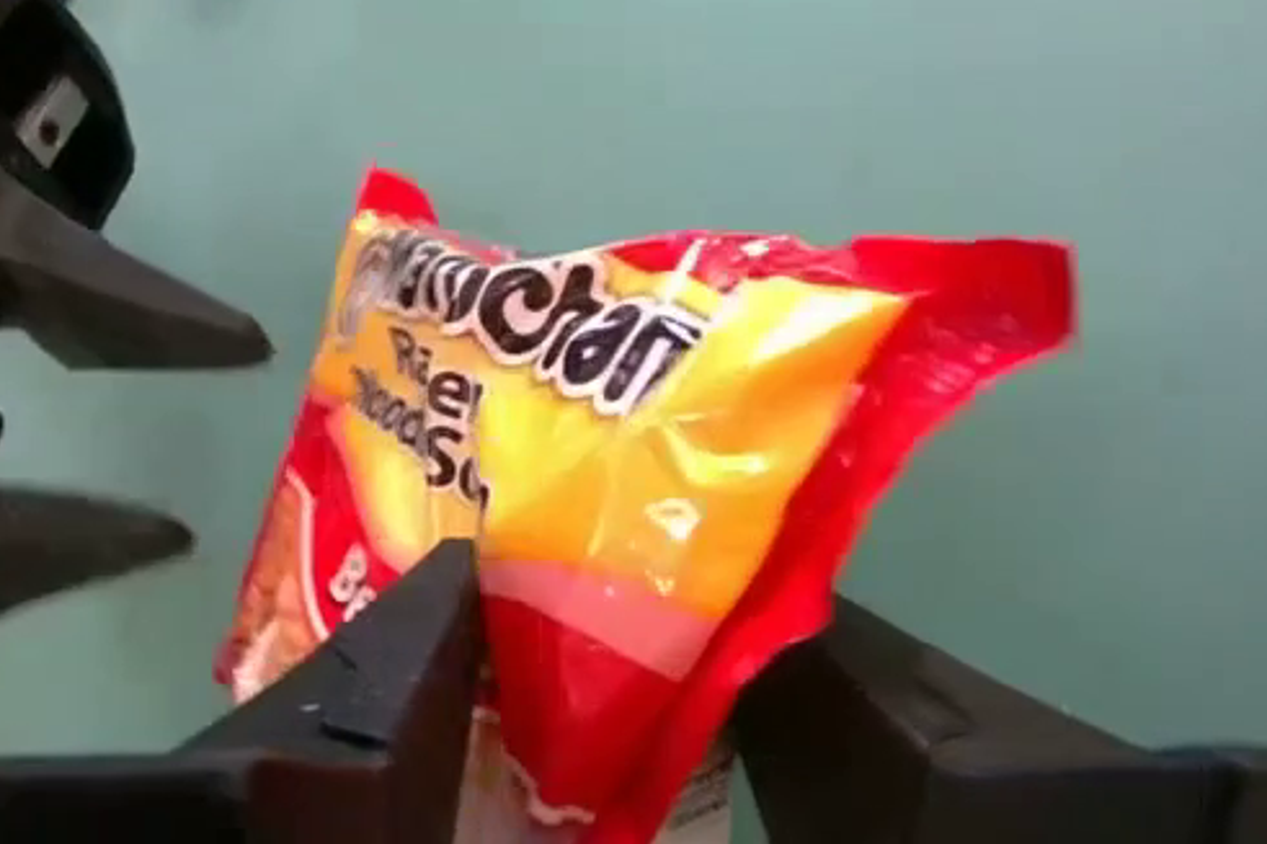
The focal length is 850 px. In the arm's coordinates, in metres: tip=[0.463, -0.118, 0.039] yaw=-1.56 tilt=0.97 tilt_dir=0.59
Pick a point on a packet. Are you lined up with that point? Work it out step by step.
Packet: pixel (641, 409)
Spot straight below the gripper: (622, 594)
Error right in the image ~ 0.021 m
Error up in the image ~ 0.010 m
Image right, in the arm's axes = (cos(yaw), sin(yaw)) = (cos(-1.56), sin(-1.56)) = (0.011, -1.000)
Image up, in the arm's axes = (-sin(yaw), cos(yaw)) = (1.000, 0.011)
Move = error right * image right + error up * image up = 0.021 * (0.011, -1.000) + 0.010 * (1.000, 0.011) = (0.010, -0.021) m
Goal = tip + move = (0.463, -0.118) + (0.010, -0.021) = (0.473, -0.139) m
Length of the move = sqrt(0.010**2 + (-0.021)**2) = 0.023 m
Lined up (within 0.02 m)? 0.023 >= 0.02, so no
